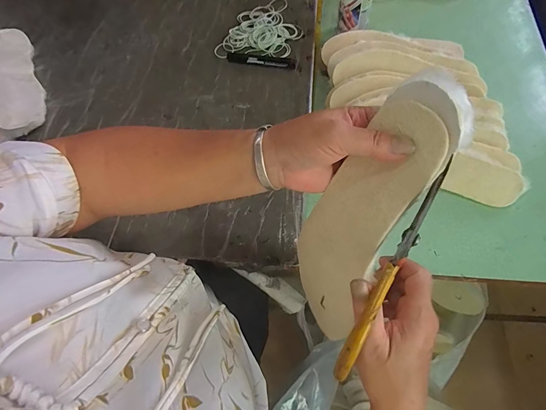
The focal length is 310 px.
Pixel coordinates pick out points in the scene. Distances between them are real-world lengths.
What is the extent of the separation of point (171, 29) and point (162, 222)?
46.4cm

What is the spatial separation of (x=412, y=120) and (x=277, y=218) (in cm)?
28.7

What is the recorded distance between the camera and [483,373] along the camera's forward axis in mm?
1079

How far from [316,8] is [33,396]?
0.753 m

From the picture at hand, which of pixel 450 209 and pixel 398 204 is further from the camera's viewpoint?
pixel 450 209

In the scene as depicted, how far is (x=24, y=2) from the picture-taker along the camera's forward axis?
0.794 metres

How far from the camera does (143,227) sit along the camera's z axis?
0.509 m

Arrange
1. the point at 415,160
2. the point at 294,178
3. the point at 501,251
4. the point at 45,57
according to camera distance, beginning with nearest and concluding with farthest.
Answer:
1. the point at 415,160
2. the point at 294,178
3. the point at 501,251
4. the point at 45,57

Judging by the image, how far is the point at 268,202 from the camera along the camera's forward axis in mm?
492

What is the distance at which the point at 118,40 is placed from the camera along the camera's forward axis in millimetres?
676

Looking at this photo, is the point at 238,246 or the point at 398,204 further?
the point at 238,246

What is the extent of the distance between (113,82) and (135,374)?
61.7 centimetres

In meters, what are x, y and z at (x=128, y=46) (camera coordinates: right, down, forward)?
(-0.312, -0.346, 0.677)

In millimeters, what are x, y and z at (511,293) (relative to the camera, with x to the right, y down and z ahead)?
(902, 331, 1121)

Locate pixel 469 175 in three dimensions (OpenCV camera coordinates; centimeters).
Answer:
(32.4, -4.8, 48.1)

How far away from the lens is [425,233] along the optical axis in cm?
49.3

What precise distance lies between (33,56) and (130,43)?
0.724ft

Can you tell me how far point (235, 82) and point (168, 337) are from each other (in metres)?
0.488

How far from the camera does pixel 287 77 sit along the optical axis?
1.914 feet

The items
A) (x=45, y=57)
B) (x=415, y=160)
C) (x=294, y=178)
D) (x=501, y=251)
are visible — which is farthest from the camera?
(x=45, y=57)

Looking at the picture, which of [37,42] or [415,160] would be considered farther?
[37,42]

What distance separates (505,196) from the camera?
47.9cm

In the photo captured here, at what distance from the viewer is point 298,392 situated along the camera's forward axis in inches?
27.08
